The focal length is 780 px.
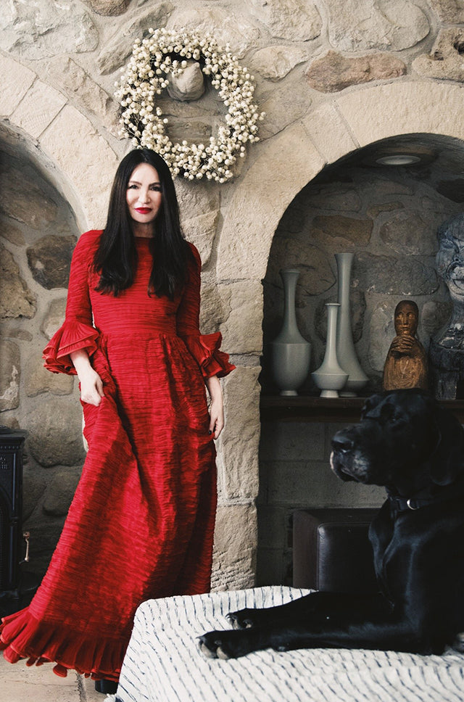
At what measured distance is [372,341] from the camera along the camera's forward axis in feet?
10.5

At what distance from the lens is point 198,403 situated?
2118 mm

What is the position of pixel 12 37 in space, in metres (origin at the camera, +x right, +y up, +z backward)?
(-0.70, 1.01, -2.51)

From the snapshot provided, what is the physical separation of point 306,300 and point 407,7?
1113 mm

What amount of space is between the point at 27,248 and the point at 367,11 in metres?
1.48

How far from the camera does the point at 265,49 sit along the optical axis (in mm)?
2682

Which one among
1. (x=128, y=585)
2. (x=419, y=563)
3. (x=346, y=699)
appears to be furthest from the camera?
(x=128, y=585)

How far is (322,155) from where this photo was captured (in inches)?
106

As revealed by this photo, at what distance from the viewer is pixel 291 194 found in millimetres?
2670

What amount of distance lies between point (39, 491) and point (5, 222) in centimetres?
100

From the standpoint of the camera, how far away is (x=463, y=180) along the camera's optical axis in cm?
314

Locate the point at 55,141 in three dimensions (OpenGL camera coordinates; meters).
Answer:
(-0.57, 0.67, -2.51)

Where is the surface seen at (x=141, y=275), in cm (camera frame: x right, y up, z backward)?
(-25, 21, -212)

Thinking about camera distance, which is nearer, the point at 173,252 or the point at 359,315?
the point at 173,252

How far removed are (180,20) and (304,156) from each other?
61cm

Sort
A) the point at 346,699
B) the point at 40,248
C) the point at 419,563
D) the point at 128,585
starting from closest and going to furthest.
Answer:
the point at 346,699, the point at 419,563, the point at 128,585, the point at 40,248

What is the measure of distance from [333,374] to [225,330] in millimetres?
497

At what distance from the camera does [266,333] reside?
3054mm

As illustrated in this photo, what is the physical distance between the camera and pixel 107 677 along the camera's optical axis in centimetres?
196

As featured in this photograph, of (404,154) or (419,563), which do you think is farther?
(404,154)

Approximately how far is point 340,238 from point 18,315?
4.27 feet

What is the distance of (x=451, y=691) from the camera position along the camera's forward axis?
1.10 m

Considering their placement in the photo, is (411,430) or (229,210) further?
(229,210)
